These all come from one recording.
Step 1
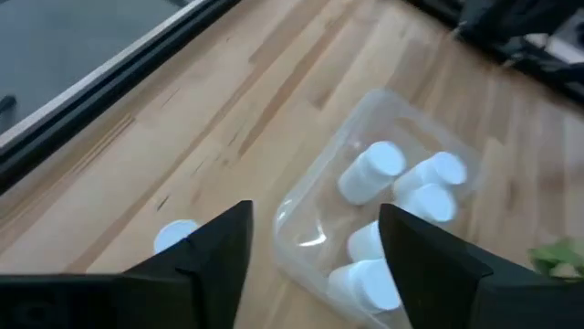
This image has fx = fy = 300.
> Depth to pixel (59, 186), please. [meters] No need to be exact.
around 0.26 m
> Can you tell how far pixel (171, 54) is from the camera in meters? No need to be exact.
around 0.35 m
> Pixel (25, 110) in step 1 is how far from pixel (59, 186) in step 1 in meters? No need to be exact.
around 1.29 m
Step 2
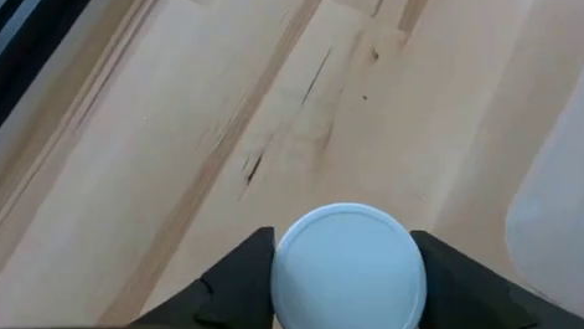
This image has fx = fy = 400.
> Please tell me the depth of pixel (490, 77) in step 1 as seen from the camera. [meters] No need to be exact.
around 0.50 m
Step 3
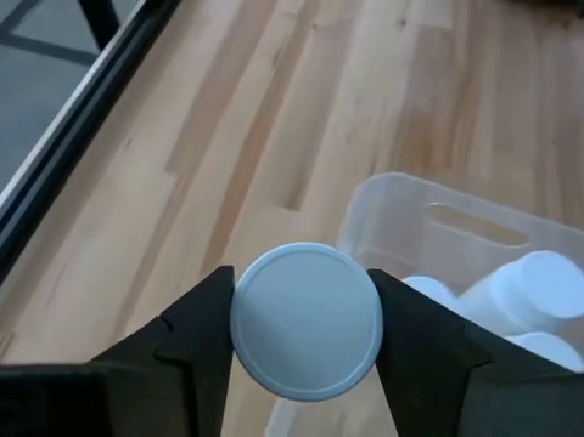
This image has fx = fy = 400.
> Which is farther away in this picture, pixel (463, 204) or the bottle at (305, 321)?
pixel (463, 204)
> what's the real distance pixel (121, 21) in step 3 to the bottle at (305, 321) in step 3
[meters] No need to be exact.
around 0.41 m
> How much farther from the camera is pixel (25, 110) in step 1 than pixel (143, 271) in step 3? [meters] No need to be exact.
0.91 m
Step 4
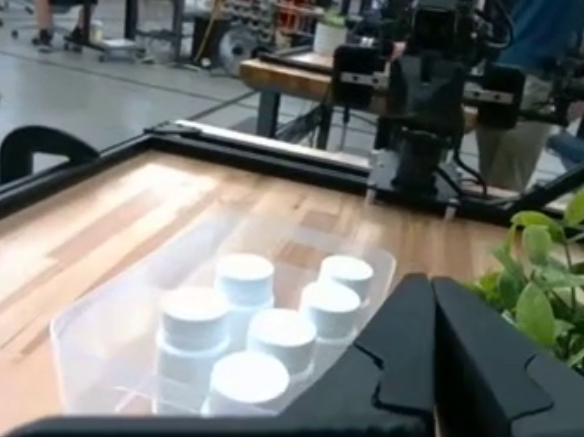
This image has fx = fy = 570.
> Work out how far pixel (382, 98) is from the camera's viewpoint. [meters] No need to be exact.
around 0.57 m
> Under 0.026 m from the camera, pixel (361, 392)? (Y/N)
N
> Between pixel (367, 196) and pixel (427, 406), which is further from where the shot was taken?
pixel (367, 196)
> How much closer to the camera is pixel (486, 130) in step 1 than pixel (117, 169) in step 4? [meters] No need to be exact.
0.28 m
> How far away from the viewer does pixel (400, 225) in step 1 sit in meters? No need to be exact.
around 0.09 m
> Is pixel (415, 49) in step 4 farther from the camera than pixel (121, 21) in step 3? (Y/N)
Y
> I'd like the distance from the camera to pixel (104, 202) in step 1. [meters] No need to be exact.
around 0.26 m
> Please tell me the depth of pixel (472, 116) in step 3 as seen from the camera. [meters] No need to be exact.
around 0.35 m
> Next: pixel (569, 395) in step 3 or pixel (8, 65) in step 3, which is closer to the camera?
pixel (569, 395) in step 3
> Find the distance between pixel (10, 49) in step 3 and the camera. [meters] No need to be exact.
around 1.63 m
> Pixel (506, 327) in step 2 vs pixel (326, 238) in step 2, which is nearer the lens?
pixel (506, 327) in step 2
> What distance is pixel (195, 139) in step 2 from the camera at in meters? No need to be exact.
around 0.17 m
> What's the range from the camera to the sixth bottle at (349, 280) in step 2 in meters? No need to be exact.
around 0.09 m
